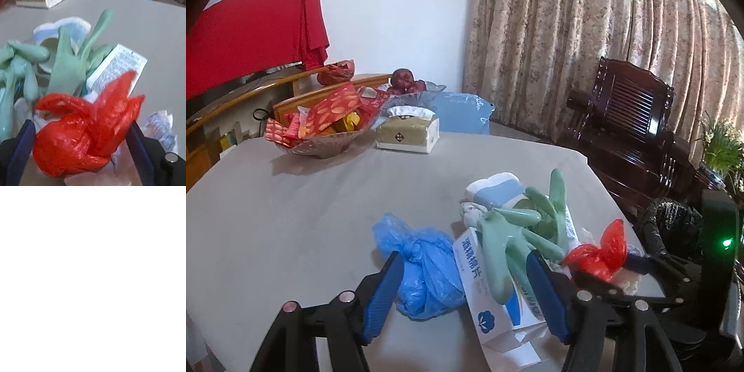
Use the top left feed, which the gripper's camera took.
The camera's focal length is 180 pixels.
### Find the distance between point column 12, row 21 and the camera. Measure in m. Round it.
That's 0.35 meters.

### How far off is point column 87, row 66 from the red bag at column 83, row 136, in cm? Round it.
Estimated: 9 centimeters.

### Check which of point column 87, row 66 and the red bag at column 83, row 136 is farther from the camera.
Point column 87, row 66 is more distant.

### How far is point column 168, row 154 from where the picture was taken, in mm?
Roughly 78 millimeters from the viewpoint.

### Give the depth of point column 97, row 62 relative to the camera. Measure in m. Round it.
I'd say 0.20 meters.

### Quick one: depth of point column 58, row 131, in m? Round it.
I'd say 0.11 meters.

